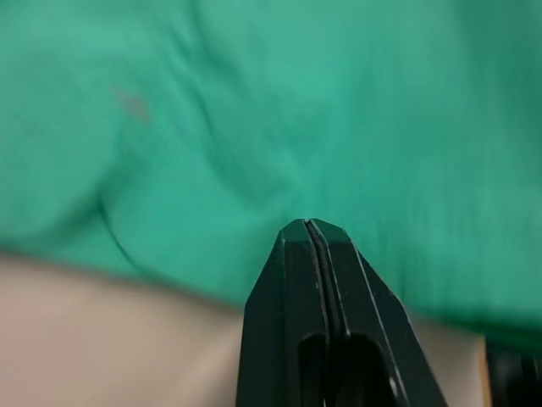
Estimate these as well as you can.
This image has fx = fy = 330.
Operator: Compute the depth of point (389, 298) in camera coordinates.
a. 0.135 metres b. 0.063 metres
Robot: b. 0.063 metres
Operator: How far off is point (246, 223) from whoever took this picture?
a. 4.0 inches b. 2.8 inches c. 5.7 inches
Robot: a. 4.0 inches
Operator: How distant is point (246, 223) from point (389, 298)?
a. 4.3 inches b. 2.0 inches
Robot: b. 2.0 inches
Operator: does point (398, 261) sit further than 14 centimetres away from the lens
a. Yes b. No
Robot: b. No
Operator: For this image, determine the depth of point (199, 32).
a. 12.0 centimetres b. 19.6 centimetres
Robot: a. 12.0 centimetres
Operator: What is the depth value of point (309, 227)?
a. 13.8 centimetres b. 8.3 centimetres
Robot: b. 8.3 centimetres
